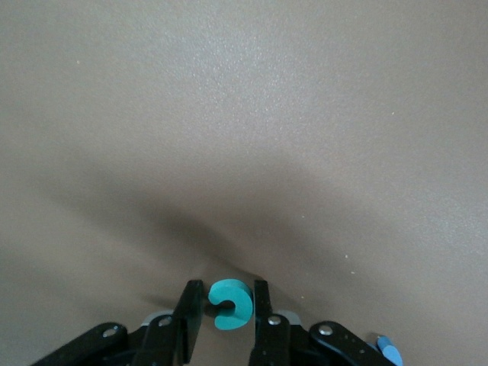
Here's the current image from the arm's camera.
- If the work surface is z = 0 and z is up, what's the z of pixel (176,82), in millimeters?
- 0 millimeters
